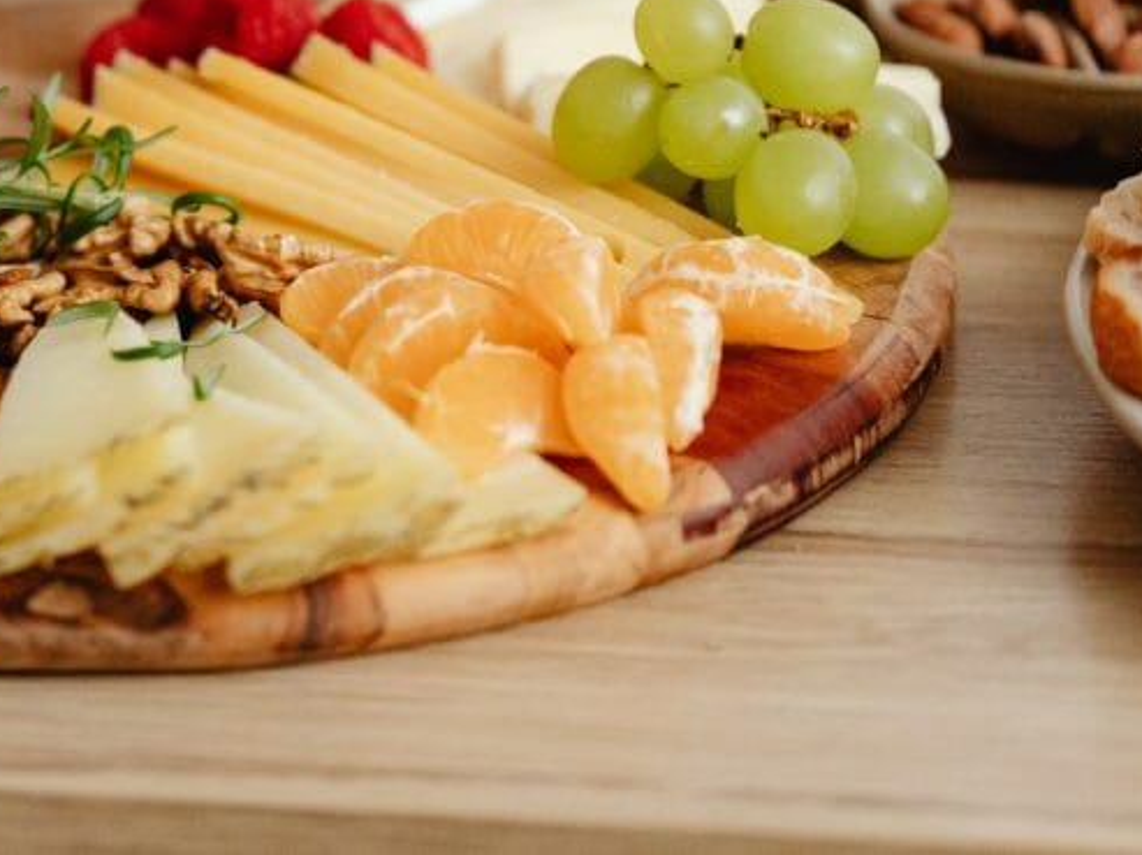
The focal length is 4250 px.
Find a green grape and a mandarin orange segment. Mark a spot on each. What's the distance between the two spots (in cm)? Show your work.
Green grape: pixel (809, 56), depth ≈ 77.4 cm
Mandarin orange segment: pixel (756, 290), depth ≈ 72.5 cm
Gap in the image plane ≈ 4.3 cm
Depth gap = 77.4 − 72.5 = 4.9 cm
Total distance = √(gap in the image plane² + depth gap²) = √(4.3² + 4.9²) = 6.5 cm
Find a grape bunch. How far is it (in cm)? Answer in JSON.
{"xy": [758, 123], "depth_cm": 77.3}
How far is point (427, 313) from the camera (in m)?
0.71
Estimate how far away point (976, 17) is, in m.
0.86
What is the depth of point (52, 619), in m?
0.68
